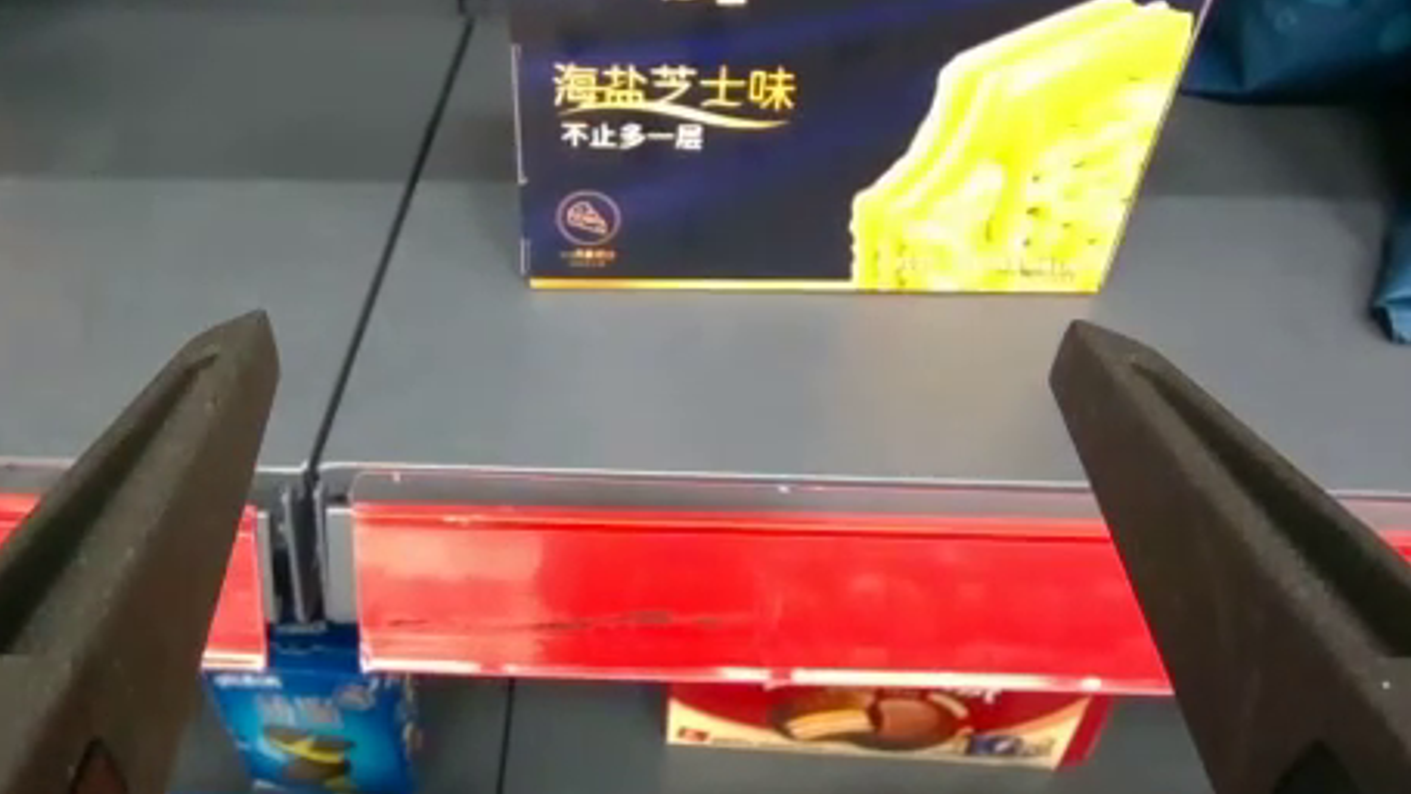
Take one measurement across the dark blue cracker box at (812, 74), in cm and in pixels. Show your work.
True size ≈ 16.3 cm
Endpoints: (516, 74), (1179, 74)
Apparent size = 1179 − 516 = 663 px
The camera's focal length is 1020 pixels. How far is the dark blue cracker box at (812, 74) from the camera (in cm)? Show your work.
Distance from the camera = focal length × true size ÷ apparent size = 1020 × 16.3 ÷ 663 = 25.1 cm
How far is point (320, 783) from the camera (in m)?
0.582
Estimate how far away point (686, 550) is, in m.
0.232
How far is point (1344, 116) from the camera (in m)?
0.374
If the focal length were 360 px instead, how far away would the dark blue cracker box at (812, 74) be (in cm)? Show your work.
Distance from the camera = focal length × true size ÷ apparent size = 360 × 16.3 ÷ 663 = 8.9 cm
